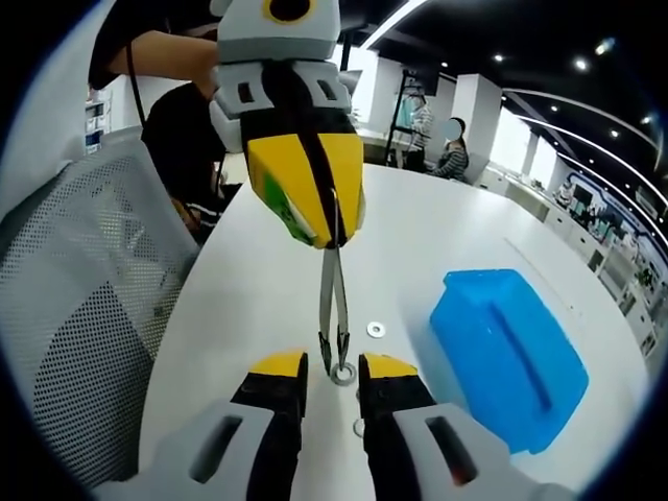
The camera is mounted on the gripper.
### Compute the norm of the vector from point x=293, y=278 to point x=389, y=215. (Unit: cm)
approximately 23.0 cm

### Need to know the nearer one: point x=389, y=215 or point x=400, y=411.
point x=400, y=411

### Tell me by how much point x=383, y=300 is farther from the camera than point x=328, y=120. (Unit: cm)
approximately 11.9 cm

### Point x=273, y=325 is how far from the camera (cm)?
approximately 16.8 cm

### camera to point x=293, y=278 distance pls
(Unit: cm)
approximately 21.6 cm

### Distance of point x=486, y=141 from the lens (cm)?
approximately 317.2 cm

